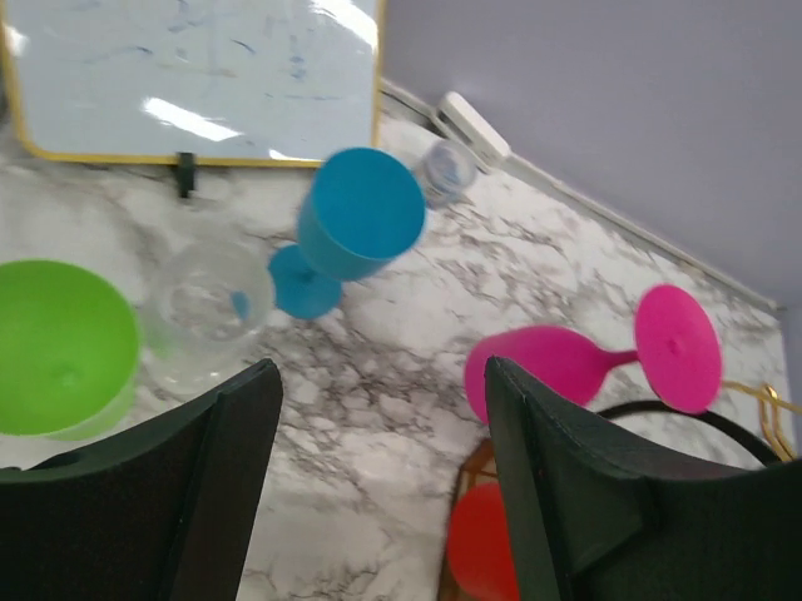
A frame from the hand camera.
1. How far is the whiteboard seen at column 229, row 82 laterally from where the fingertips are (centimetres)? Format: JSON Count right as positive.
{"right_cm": -14.0}
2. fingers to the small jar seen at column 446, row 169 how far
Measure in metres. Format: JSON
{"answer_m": 0.417}
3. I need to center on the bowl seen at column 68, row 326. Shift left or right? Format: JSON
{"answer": "left"}
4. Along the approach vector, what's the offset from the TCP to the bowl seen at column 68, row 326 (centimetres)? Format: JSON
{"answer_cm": 7.9}
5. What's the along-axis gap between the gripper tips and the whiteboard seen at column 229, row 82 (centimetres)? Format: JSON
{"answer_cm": 33.4}
